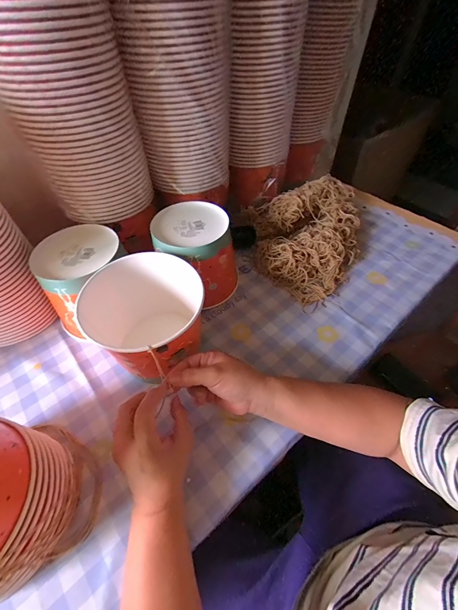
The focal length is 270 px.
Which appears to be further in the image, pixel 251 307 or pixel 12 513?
pixel 251 307

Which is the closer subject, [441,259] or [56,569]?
[56,569]

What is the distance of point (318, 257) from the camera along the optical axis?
20.71 inches

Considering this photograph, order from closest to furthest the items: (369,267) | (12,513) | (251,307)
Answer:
(12,513) < (251,307) < (369,267)

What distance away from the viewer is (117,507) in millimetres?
324

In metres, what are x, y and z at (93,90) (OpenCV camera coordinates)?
(-0.173, -0.275, 0.348)

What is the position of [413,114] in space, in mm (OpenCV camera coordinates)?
(398, -411, 587)

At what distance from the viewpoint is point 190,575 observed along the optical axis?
26.8 centimetres

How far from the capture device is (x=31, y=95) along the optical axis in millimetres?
316

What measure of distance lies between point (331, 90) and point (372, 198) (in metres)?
0.282

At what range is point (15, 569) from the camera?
25.2 centimetres

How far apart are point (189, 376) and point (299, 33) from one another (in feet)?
1.830

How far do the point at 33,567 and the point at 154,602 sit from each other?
0.459ft

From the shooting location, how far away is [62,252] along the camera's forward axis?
42.9 centimetres

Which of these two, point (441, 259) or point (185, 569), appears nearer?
point (185, 569)

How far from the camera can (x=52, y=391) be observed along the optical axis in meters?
0.420

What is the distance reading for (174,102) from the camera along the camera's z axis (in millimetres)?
405

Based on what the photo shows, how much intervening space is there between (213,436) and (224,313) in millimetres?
213

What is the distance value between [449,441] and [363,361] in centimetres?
16.5

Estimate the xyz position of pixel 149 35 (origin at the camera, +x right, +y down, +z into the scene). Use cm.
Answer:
(-10.1, -34.3, 34.6)

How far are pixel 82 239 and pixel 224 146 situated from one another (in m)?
0.301

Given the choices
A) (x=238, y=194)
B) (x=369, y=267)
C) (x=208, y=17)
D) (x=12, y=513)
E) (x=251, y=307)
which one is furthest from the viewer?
(x=238, y=194)

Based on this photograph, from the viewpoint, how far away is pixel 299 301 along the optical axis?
51.4 cm
